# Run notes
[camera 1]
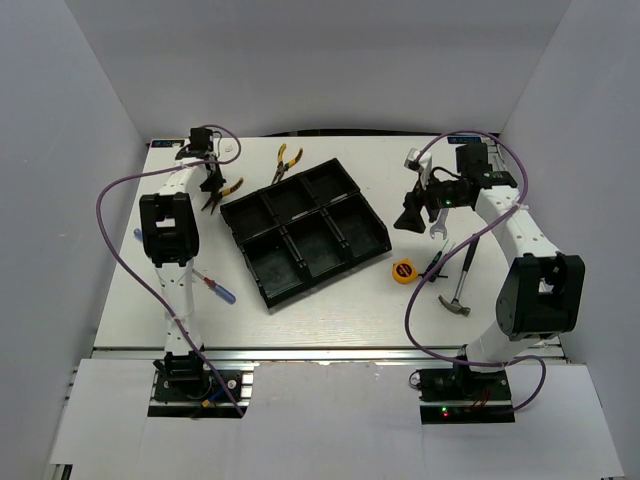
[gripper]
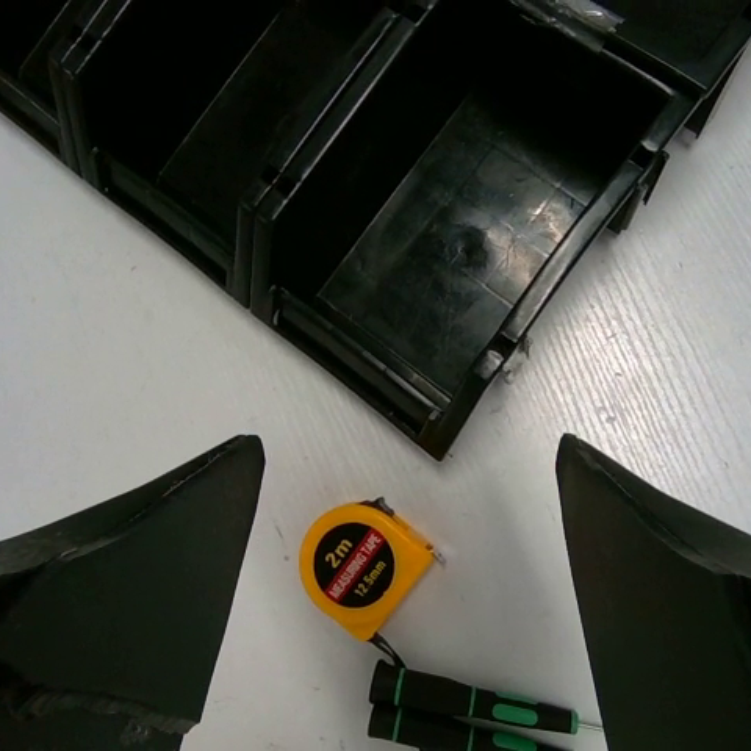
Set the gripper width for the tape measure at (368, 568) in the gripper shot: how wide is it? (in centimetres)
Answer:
About 5.6 cm.
